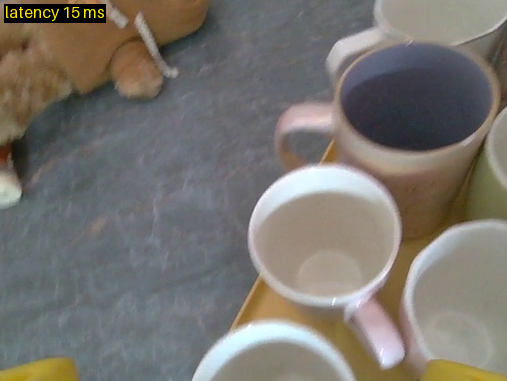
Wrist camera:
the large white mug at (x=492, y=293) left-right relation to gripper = right
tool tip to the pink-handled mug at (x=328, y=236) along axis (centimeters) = 18
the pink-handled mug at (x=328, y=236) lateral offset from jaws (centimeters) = right: 6
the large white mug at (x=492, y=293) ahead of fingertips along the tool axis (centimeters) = 12
